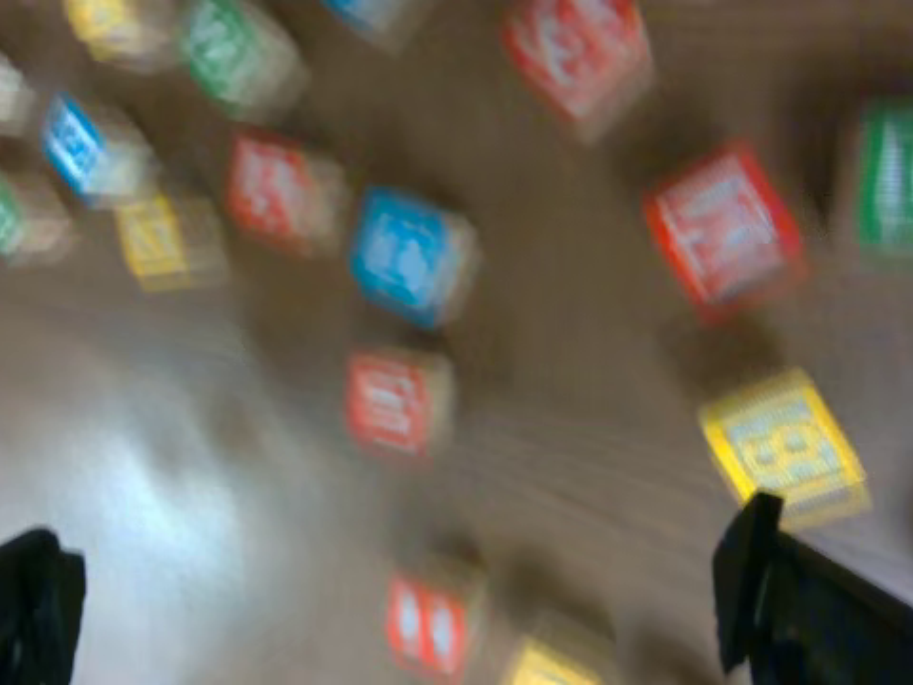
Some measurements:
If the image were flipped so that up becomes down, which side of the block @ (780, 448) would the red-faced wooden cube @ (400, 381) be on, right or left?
left
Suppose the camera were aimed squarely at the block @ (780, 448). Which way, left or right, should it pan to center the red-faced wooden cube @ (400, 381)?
left
